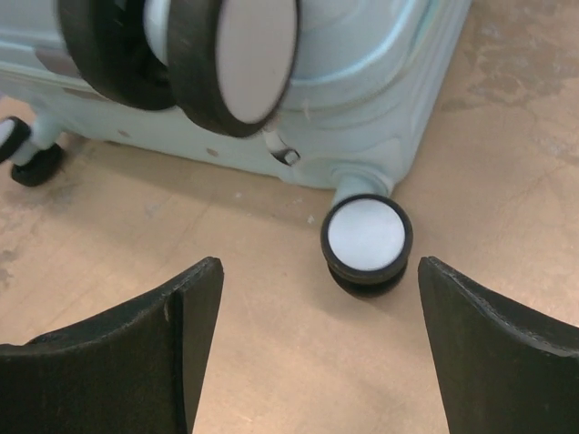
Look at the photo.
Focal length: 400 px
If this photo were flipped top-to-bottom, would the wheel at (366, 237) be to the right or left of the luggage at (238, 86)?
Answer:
right
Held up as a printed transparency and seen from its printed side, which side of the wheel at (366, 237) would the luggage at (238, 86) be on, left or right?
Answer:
left
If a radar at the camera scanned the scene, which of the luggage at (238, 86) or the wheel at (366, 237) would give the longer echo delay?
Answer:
the wheel
